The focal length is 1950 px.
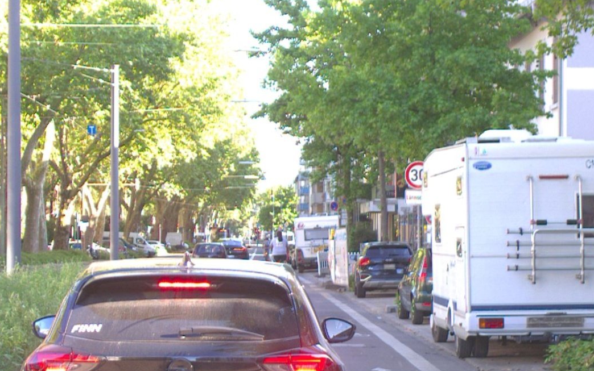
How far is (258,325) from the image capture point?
29.9 feet

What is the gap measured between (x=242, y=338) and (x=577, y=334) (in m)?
15.7

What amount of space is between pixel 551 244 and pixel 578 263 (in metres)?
0.42

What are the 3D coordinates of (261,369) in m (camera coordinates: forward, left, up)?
(8.96, 0.16, -0.84)

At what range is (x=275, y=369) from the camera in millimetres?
8974

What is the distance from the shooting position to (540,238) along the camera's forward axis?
2408 centimetres

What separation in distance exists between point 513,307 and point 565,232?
1142 millimetres

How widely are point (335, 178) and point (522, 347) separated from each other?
53.7 meters

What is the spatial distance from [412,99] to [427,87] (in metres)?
1.43

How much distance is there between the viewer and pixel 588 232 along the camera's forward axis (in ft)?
79.4

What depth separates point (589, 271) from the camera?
24.2 m

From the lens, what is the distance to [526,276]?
24.1m

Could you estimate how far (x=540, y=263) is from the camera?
24.0m

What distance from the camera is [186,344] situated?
353 inches

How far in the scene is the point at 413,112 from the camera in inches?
1640

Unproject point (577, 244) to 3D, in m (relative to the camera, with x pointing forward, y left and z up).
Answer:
(24.27, -3.48, -0.73)

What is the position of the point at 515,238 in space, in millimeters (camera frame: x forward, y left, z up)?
(24227, -2705, -650)
